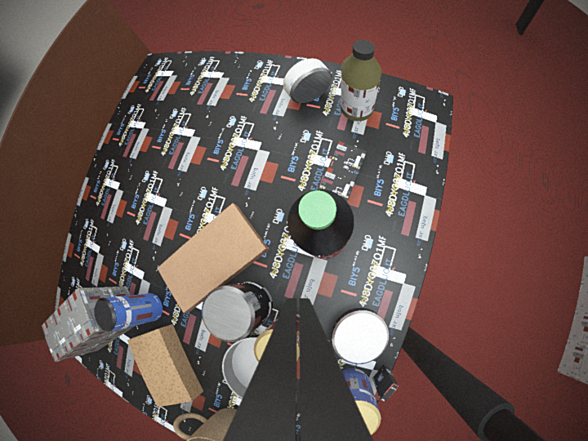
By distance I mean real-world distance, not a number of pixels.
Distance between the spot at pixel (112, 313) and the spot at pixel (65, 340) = 6.5 inches
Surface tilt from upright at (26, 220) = 0 degrees
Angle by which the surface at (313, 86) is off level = 90 degrees
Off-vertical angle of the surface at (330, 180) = 90 degrees
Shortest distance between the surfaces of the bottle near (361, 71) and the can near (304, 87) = 1.1 inches
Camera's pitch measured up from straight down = 13 degrees
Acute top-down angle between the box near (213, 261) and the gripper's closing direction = 37 degrees
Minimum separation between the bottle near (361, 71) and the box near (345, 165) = 2.2 inches
